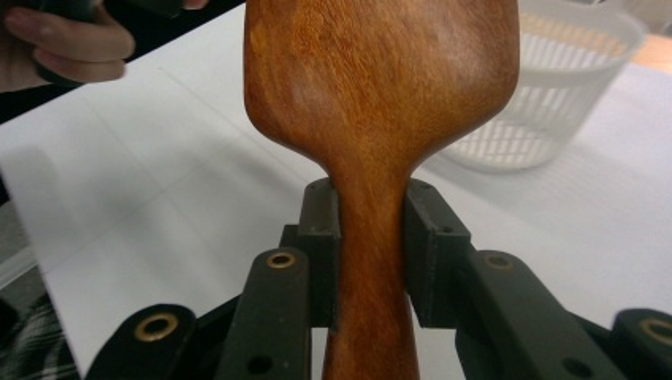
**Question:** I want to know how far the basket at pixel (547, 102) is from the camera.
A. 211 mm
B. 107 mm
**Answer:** A. 211 mm

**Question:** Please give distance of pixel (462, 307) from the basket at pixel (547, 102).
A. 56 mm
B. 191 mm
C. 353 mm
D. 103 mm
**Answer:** B. 191 mm

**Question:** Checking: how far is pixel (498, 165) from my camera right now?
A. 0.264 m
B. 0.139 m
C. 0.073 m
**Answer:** A. 0.264 m

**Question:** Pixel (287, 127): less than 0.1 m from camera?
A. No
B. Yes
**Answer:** B. Yes

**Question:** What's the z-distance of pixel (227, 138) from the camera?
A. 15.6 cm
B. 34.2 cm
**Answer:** B. 34.2 cm

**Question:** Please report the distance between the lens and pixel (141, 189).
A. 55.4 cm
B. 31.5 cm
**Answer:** B. 31.5 cm

